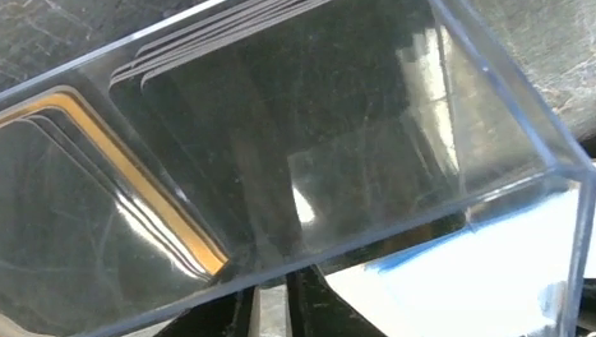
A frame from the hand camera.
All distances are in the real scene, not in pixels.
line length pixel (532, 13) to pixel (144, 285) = 118 mm
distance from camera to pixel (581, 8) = 124 mm
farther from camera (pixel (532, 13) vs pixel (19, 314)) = Pixel (19, 314)
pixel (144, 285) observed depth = 151 mm
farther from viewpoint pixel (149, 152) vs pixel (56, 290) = Pixel (56, 290)
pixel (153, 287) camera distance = 152 mm
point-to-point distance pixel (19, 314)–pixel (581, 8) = 163 mm
